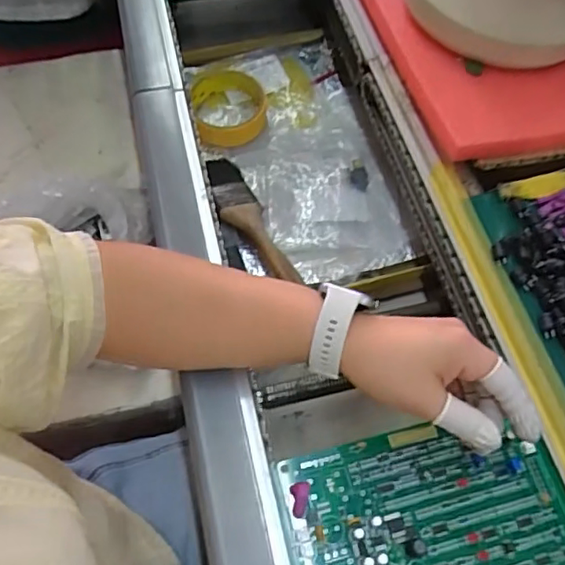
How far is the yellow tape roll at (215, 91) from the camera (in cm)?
66.0
